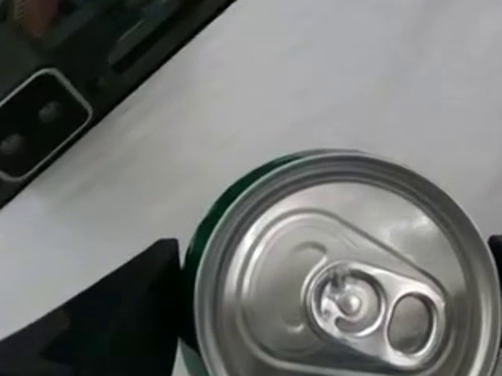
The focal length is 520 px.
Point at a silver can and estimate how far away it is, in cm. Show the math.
Position in the image: (339, 261)
Opposite edges: (194, 310), (501, 310)
Span in the image = 501 - 194 = 307 px
Real span: about 4.9 cm
Depth = focal length * real span / span in the image = 520 * 4.9 / 307 = 8.3 cm
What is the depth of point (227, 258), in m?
0.083
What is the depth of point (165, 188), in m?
0.212
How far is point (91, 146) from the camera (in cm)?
21.5
